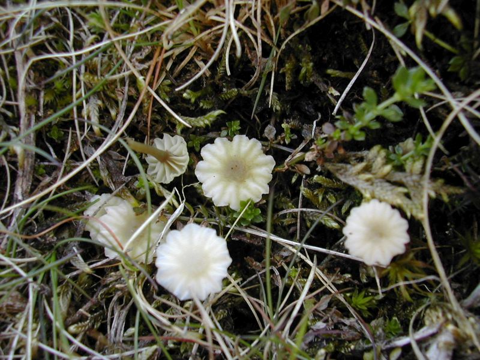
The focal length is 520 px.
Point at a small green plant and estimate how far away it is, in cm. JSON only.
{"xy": [384, 108], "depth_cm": 9.2}
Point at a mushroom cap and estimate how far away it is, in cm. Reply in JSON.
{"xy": [234, 171], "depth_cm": 10.7}
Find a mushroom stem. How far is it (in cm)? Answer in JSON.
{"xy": [149, 150], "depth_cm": 9.8}
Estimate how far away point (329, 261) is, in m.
0.103
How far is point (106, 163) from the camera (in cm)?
10.7
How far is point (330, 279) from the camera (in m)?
0.101
